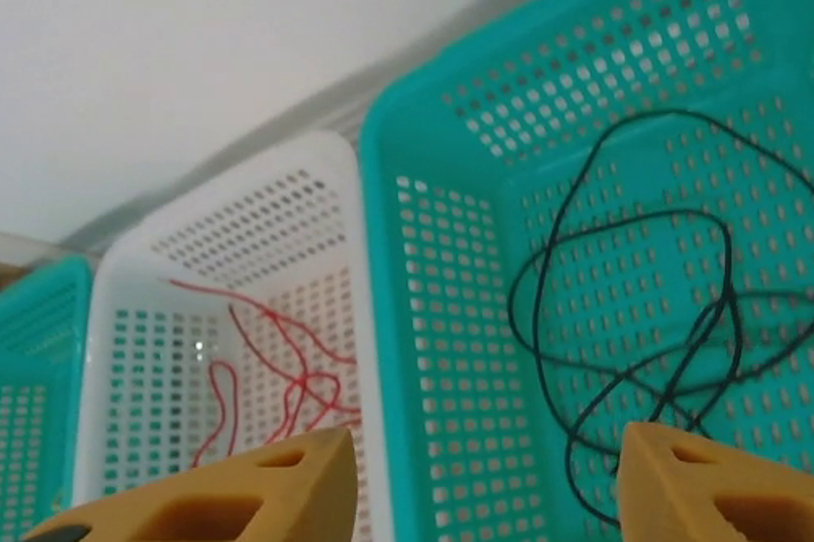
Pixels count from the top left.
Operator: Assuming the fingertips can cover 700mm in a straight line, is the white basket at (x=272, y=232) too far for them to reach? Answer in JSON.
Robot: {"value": false}
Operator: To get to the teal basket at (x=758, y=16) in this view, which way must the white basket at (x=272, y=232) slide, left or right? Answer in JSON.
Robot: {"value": "right"}
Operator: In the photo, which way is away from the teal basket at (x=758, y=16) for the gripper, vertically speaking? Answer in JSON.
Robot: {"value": "down"}
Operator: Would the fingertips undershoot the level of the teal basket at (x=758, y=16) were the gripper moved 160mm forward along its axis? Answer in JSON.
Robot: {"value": true}
